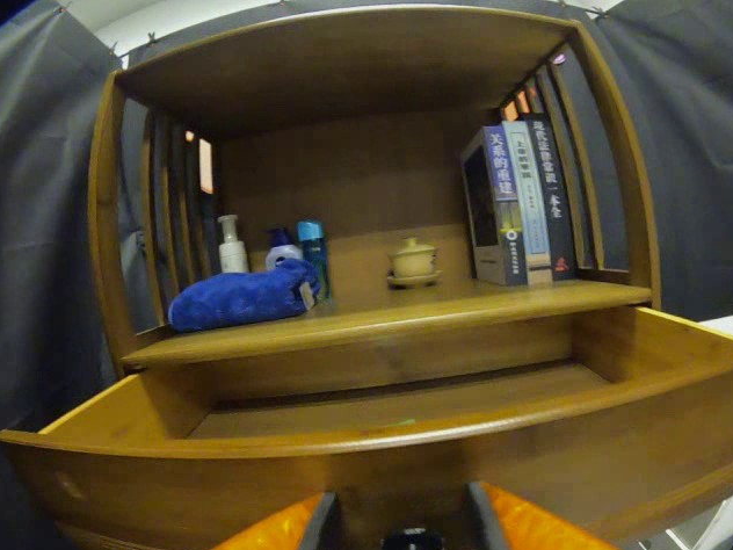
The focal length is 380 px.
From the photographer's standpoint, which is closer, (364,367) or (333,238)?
(364,367)

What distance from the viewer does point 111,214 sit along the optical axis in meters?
0.368

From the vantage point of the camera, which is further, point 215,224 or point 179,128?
point 215,224

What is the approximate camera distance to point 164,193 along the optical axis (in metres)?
0.505

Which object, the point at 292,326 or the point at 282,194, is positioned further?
the point at 282,194

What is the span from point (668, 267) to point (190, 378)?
4.503ft

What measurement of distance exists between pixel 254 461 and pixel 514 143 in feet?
1.753

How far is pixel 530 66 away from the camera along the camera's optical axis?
496 millimetres

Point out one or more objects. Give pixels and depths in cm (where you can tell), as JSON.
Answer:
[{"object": "white pump bottle", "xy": [232, 246], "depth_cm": 67.1}, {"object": "drawer", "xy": [457, 464], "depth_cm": 13.6}, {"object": "blue can", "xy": [313, 253]}, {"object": "cabinet", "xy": [364, 58], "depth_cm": 48.0}, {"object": "tabletop", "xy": [411, 313], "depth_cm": 36.8}, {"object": "small yellowish lidded cup", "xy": [413, 259], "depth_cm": 62.5}]

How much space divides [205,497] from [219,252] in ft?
1.928

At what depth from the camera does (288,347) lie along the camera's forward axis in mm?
336

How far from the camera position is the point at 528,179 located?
0.488 meters

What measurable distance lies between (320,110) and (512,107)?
36.8 cm

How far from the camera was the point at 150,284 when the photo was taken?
45.7cm

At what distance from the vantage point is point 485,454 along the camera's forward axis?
0.446 ft

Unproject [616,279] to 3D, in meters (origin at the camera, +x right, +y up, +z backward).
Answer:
(0.301, 0.008, -0.393)

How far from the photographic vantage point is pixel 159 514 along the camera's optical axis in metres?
0.146

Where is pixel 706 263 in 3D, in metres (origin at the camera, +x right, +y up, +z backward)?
(1.143, 0.117, -0.912)
